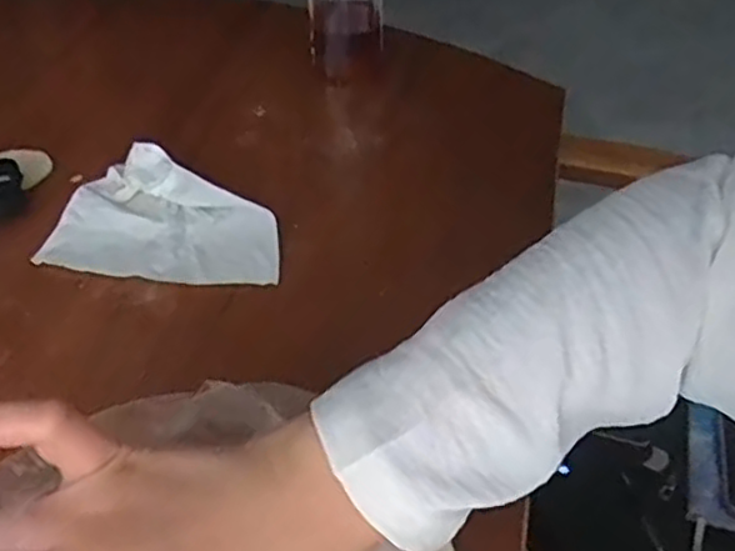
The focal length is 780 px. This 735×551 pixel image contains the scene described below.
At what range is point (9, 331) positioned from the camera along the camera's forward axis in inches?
18.63

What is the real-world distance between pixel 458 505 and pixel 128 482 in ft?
0.387

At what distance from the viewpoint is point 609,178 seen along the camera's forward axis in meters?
0.848

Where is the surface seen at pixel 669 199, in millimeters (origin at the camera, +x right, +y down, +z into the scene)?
(126, -32, 326)

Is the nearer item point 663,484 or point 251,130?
point 251,130

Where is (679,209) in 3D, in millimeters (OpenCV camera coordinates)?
(127, -27, 320)

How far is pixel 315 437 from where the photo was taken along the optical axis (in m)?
0.284

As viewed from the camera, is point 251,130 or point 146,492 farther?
point 251,130

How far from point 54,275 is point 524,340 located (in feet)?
1.105

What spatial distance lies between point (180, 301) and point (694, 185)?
30.2cm

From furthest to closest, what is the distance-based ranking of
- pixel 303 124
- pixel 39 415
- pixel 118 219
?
1. pixel 303 124
2. pixel 118 219
3. pixel 39 415

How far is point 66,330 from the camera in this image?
47.3cm

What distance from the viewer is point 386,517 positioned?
0.927 feet

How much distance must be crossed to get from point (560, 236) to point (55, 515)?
0.220 m

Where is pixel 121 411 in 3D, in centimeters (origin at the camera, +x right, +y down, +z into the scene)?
(-10.2, 5.7, 32.2)

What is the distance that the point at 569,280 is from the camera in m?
0.309

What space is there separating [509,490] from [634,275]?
9.8cm

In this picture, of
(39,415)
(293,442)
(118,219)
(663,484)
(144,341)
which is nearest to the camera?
(39,415)

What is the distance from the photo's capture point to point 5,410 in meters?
0.241

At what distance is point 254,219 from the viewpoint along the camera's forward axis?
524 mm

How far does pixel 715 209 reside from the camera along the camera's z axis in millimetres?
312

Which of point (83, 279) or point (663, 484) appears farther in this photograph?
point (663, 484)

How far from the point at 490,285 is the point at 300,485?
111 mm
